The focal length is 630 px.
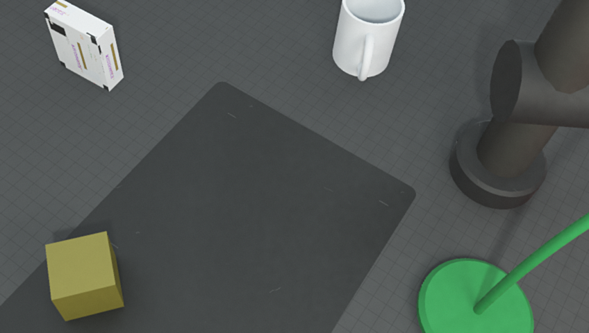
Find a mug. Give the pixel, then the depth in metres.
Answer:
(367, 35), 0.705 metres

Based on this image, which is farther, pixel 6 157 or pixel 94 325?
pixel 6 157

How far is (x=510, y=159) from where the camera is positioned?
637 mm

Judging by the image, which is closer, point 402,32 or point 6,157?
point 6,157

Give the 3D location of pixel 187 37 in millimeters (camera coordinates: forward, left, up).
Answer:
(781, 132, 160)

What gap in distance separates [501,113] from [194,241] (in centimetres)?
32.2

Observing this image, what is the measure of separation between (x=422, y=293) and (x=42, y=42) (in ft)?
1.730

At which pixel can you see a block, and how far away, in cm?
[83, 276], 54.7 cm

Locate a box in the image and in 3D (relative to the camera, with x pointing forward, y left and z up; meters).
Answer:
[85, 44], at (0.673, 0.224, 0.131)

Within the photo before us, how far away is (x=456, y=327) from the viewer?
0.588m

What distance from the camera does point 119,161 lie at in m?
0.676

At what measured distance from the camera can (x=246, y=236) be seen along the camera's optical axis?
64.0cm

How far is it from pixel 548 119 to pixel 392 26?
21.8 centimetres

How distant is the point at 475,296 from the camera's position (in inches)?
23.87

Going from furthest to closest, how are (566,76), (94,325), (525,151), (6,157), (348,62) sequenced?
(348,62)
(6,157)
(525,151)
(94,325)
(566,76)

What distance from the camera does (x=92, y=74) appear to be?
716 millimetres

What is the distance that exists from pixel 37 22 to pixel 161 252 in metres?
0.354

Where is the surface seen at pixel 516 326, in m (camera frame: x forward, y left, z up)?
(0.593, -0.209, -0.151)

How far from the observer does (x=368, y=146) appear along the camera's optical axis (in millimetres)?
714

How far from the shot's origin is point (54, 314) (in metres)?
0.581
